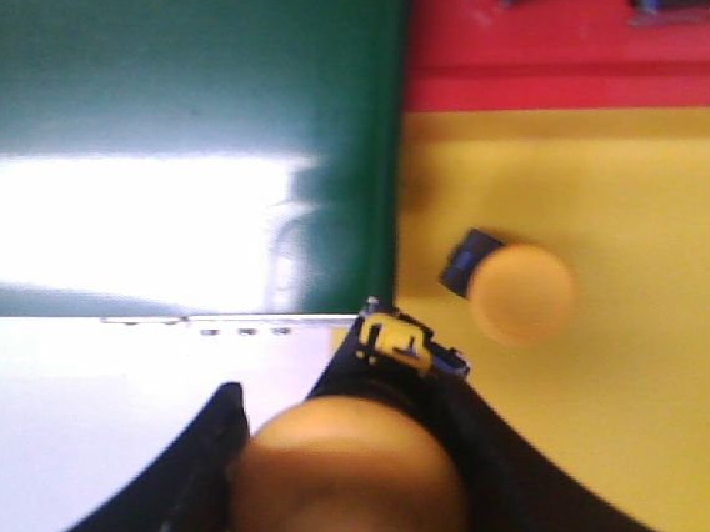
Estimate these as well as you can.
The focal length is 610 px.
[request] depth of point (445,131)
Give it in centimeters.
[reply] Roughly 28.0 cm.
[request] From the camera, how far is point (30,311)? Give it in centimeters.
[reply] Roughly 22.7 cm.
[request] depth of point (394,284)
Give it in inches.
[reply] Roughly 9.2 in.
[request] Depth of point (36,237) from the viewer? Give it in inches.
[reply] Roughly 8.8 in.
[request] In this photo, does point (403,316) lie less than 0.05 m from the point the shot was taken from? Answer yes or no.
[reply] No.
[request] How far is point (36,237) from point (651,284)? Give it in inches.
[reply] Roughly 10.7 in.
